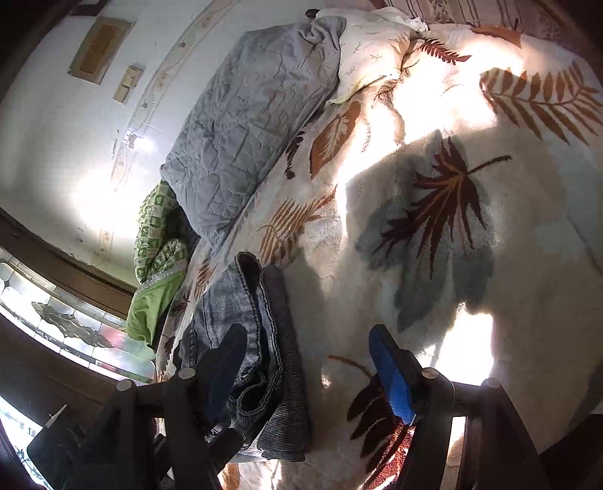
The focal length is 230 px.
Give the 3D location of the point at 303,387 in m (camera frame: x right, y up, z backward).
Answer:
(-0.002, -0.096, -0.164)

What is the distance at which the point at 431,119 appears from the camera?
0.17m

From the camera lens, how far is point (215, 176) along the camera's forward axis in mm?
476

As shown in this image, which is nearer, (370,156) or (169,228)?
(370,156)

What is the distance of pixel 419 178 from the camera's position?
16.5 cm

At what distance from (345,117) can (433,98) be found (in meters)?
0.19

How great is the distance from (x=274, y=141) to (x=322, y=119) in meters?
0.11

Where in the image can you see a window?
(56, 309)

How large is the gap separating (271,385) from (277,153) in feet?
1.50

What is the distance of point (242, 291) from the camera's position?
0.22 m

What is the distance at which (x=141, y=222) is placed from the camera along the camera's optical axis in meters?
0.77

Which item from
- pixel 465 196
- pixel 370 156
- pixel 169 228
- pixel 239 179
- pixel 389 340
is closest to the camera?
pixel 389 340

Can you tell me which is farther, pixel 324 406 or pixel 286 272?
pixel 286 272

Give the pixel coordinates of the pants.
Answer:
(252,339)

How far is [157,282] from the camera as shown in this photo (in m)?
0.65

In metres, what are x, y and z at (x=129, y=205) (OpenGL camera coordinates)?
(-0.877, 0.300, -0.877)

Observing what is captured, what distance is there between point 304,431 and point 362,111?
0.40 metres

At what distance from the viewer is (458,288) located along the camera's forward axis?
11.1cm

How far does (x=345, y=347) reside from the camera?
15.4cm
